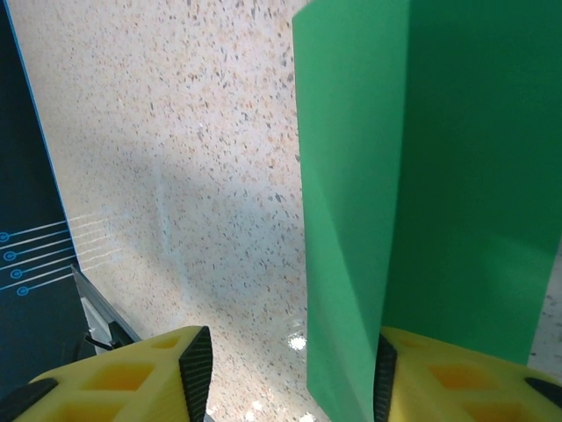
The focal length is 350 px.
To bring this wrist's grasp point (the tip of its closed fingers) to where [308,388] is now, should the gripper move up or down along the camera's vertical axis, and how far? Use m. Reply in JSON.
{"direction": "down", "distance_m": 0.069}

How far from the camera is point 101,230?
0.445m

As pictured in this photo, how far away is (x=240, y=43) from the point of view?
16.6 cm

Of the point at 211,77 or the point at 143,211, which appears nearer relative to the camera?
the point at 211,77

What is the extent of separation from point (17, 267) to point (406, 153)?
28.94 inches

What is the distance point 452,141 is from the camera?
0.097 metres

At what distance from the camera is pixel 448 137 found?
98mm

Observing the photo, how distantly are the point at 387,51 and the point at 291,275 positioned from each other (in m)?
0.120

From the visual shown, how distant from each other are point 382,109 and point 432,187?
0.030 meters

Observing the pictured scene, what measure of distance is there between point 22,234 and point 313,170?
2.178 feet

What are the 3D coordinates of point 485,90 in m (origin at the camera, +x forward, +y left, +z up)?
(0.088, -0.053, 0.032)

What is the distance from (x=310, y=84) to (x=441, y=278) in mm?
87

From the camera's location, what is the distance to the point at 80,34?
31.1cm

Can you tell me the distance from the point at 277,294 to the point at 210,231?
0.069 meters

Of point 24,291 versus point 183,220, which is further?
point 24,291

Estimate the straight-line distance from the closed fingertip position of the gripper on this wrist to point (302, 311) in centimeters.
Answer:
9.9

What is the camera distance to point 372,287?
0.446ft

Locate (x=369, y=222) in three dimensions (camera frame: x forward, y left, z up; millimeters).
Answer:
(128, -32, -3)

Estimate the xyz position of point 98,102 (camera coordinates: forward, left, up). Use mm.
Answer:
(324, 174, 106)

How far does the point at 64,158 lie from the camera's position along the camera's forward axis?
48.1 centimetres

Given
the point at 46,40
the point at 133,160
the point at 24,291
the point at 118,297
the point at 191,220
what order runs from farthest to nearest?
the point at 24,291 → the point at 118,297 → the point at 46,40 → the point at 133,160 → the point at 191,220

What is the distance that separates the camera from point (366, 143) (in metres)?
0.120

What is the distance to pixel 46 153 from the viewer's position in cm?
59.9

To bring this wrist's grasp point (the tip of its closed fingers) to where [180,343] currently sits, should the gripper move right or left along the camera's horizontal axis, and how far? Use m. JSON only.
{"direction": "left", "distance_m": 0.025}

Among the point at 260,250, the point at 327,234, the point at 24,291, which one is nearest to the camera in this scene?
the point at 327,234

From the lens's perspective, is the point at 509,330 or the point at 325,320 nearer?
the point at 509,330

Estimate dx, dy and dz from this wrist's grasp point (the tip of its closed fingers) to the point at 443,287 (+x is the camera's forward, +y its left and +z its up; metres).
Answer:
(0.022, -0.053, 0.010)
